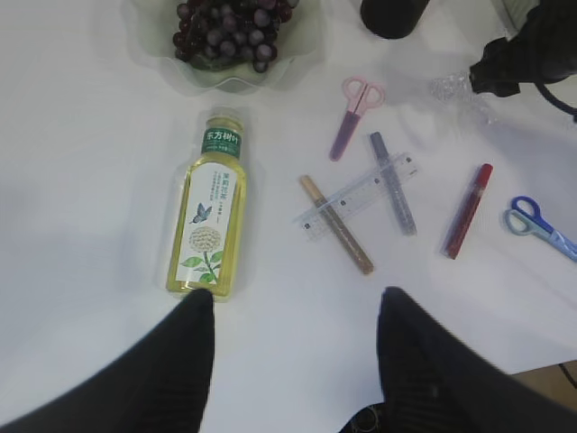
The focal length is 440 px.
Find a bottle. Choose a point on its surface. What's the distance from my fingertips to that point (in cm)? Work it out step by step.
Where the fingertips would meet: pixel (297, 319), depth ≈ 12.0 cm
Bottle: pixel (212, 219), depth ≈ 41.7 cm
Ahead = object depth - fingertip depth = 41.7 - 12.0 = 29.7 cm
Right of the fingertips ≈ -7.5 cm
Down from the fingertips ≈ -1.5 cm
Distance = sqrt(ahead^2 + right^2 + down^2) = sqrt(29.7^2 + (-7.5)^2 + (-1.5)^2) = 30.7 cm
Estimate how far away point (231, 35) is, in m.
0.51
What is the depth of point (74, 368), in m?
0.42
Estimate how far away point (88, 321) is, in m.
0.43
